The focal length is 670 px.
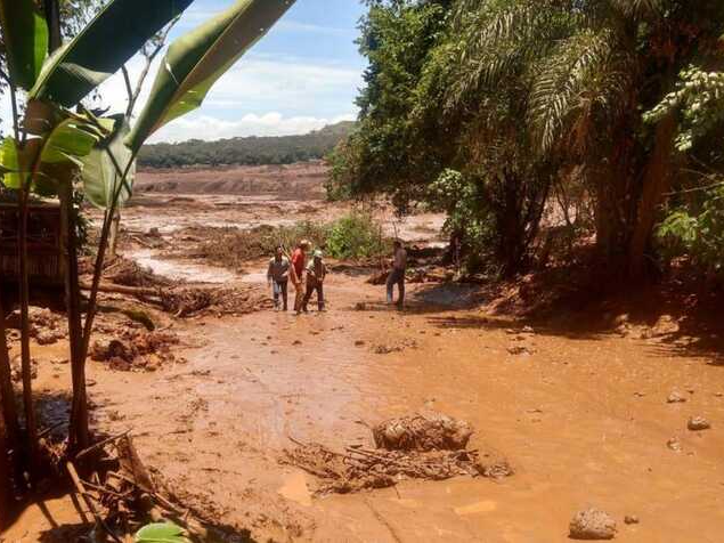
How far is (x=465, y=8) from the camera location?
477 inches

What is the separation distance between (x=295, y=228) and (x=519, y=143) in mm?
15466

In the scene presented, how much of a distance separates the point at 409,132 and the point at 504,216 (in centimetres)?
321

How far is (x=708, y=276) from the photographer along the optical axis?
9937 mm

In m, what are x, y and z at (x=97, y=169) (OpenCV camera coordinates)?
(-1.53, -0.59, 3.84)

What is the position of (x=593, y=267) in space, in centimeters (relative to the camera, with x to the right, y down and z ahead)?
(429, -7, 1266)

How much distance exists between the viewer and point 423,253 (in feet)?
85.2

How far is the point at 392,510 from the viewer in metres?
4.56

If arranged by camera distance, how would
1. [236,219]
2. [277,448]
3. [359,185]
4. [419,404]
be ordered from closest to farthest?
1. [277,448]
2. [419,404]
3. [359,185]
4. [236,219]

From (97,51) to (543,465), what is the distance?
4367 millimetres

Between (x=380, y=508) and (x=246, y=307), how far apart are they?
963 centimetres

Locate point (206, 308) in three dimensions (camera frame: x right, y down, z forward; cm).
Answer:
(-319, 76, 1376)

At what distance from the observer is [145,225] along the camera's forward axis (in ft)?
126

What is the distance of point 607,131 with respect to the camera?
11194 millimetres

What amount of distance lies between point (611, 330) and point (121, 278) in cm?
964

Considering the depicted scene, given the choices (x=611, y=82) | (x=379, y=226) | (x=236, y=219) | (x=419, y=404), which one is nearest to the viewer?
(x=419, y=404)

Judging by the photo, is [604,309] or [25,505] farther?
[604,309]

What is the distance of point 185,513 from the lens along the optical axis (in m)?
3.75

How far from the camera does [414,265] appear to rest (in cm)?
2342

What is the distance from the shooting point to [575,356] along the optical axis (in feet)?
30.2

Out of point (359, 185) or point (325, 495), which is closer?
point (325, 495)

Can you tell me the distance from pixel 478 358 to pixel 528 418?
2664 millimetres

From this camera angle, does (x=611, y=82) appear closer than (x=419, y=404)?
No
